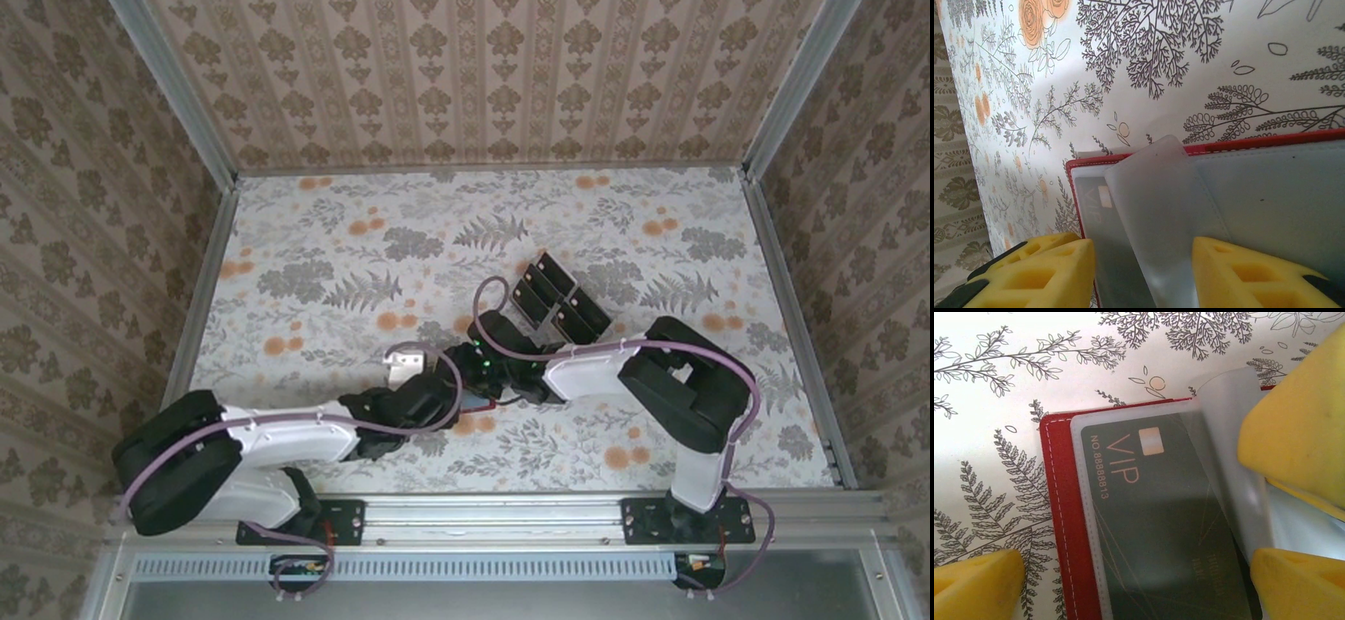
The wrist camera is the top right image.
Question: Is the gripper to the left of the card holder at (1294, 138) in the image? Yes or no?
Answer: yes

